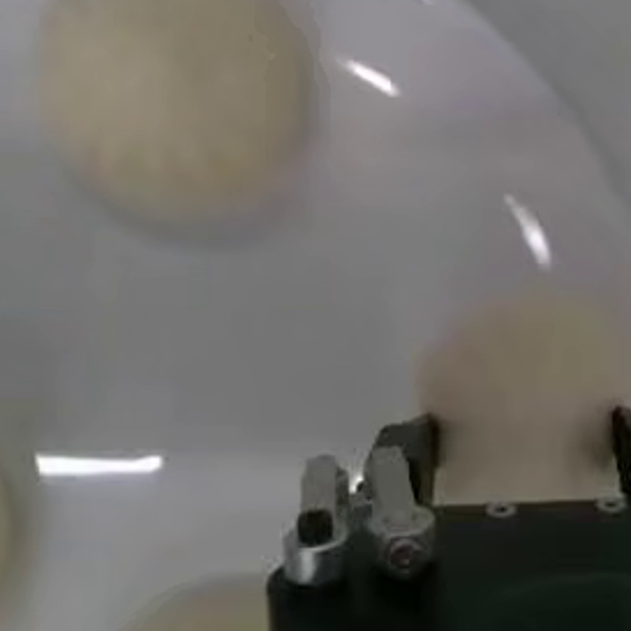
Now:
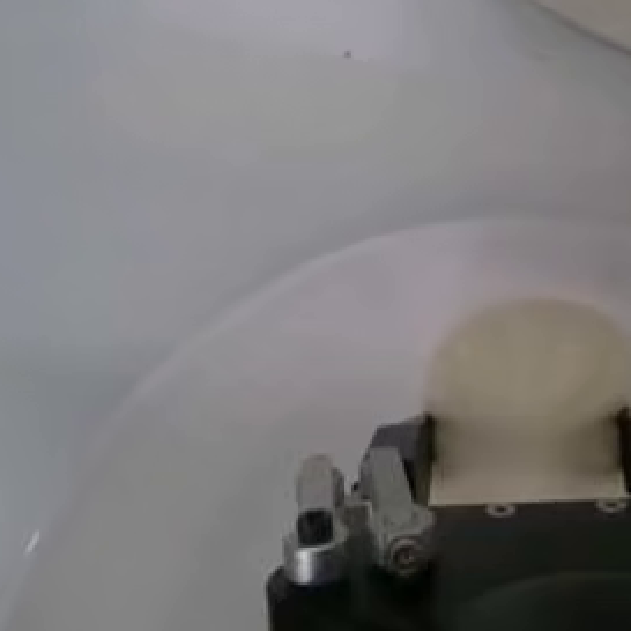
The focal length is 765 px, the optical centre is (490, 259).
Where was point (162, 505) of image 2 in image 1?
out of view
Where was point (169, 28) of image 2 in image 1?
out of view
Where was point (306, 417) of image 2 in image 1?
out of view
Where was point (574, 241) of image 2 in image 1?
out of view
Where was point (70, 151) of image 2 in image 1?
out of view
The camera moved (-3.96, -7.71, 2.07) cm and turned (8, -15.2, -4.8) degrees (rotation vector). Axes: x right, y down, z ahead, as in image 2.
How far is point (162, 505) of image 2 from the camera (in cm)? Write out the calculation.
Match in image 1: out of view, so can't triangulate
Depth ≈ 23.8 cm
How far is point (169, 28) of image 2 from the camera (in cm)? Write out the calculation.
Match in image 1: out of view, so can't triangulate
Depth ≈ 28.2 cm
